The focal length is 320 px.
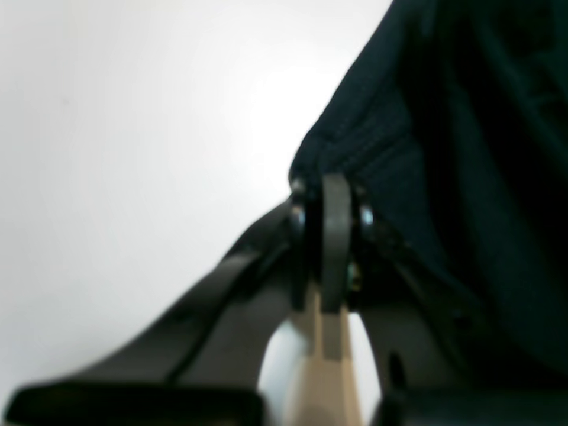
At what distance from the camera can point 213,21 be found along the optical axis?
5.41 inches

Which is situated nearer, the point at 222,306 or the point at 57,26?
the point at 222,306

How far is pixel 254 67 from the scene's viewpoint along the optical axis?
0.437ft

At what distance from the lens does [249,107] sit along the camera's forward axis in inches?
5.12

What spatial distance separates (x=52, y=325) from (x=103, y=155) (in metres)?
0.061

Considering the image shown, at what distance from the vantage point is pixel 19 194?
12.4cm

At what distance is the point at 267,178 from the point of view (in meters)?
0.125

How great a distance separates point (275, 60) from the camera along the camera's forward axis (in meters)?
0.134

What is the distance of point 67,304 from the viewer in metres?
0.117

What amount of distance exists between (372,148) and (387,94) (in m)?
0.026

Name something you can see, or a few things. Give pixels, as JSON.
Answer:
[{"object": "black cloth", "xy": [529, 178]}]

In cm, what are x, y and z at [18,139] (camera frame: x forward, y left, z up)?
(12.8, 9.6, 2.7)

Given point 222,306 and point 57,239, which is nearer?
point 222,306

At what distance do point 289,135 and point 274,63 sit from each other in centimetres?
3.2

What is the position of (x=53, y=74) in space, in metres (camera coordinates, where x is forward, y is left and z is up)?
(0.133, 0.087, 0.053)

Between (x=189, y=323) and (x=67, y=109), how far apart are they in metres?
0.111

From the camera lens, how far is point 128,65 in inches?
5.26
